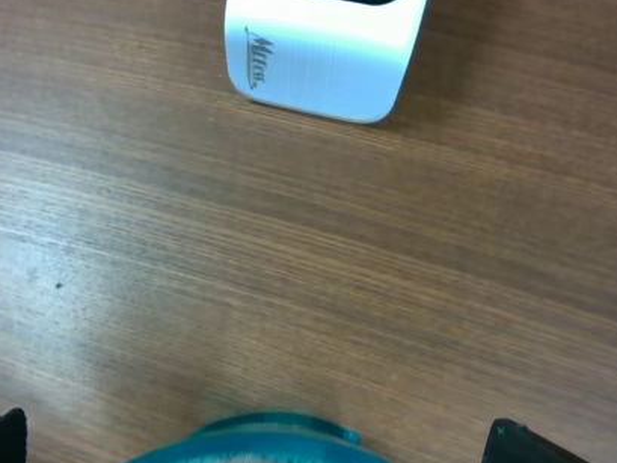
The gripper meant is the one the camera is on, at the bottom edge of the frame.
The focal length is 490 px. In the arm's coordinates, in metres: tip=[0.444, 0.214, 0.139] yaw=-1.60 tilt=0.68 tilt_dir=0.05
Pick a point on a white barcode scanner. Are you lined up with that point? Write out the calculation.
White barcode scanner: pixel (319, 44)
Going straight down, the gripper lands at: (267, 411)
Offset right in the image ≈ 0.024 m
Offset up in the image ≈ 0.162 m
Image right, in the arm's axes = (cos(yaw), sin(yaw)) = (cos(-1.60), sin(-1.60)) = (-0.029, -1.000)
Image up, in the arm's axes = (-sin(yaw), cos(yaw)) = (1.000, -0.029)
Move = offset right × image right + offset up × image up = 0.024 × (-0.029, -1.000) + 0.162 × (1.000, -0.029) = (0.161, -0.029) m
Goal = tip + move = (0.444, 0.214) + (0.161, -0.029) = (0.605, 0.185) m
Distance to move = √(0.161² + (-0.029)²) = 0.164 m
Lined up (within 0.02 m)? 0.164 ≥ 0.02, so no
